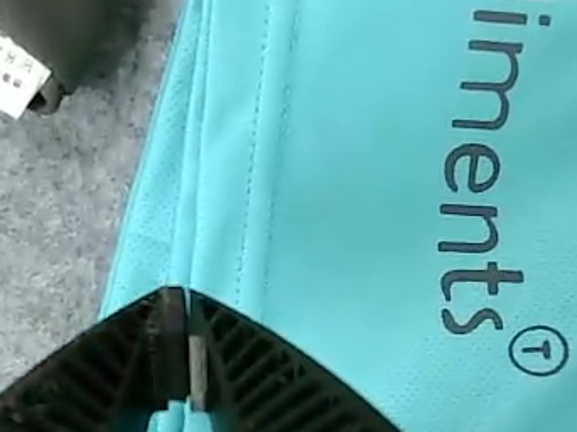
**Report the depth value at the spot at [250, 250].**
I'd say 162 mm.

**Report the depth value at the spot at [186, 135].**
I'd say 166 mm.

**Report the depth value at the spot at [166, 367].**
I'd say 120 mm.

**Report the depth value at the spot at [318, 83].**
I'd say 161 mm.

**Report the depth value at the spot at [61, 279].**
I'd say 177 mm.

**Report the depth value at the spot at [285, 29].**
I'd say 161 mm.

